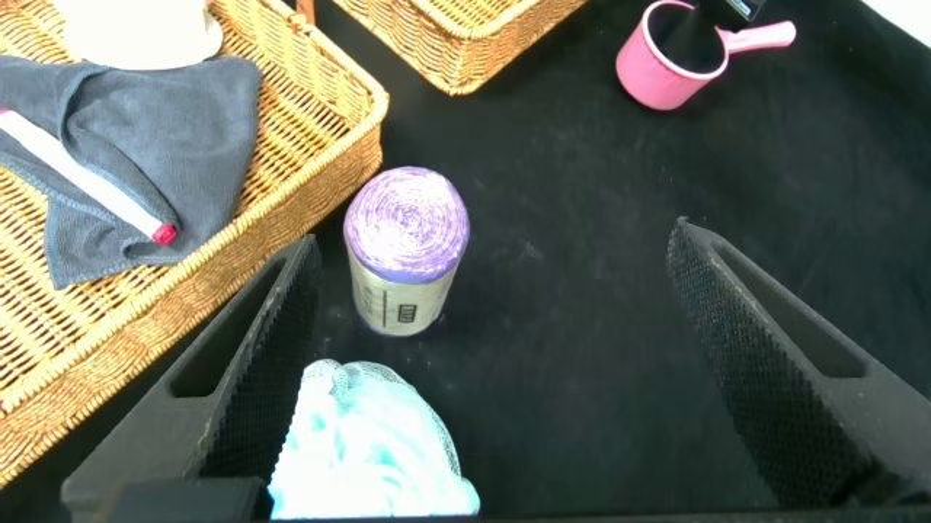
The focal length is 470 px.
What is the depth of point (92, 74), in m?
0.313
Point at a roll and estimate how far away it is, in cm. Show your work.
Location: (405, 225)
Edge pixels: (344, 227), (454, 270)
Apparent size = sqrt((454 - 344)^2 + (270 - 227)^2) = 118 px
Real size: about 5.8 cm
Depth = focal length * real size / apparent size = 470 * 5.8 / 118 = 23.1 cm
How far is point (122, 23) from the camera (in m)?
0.331
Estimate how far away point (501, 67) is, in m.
0.434
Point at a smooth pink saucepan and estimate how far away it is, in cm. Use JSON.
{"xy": [658, 82], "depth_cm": 42.3}
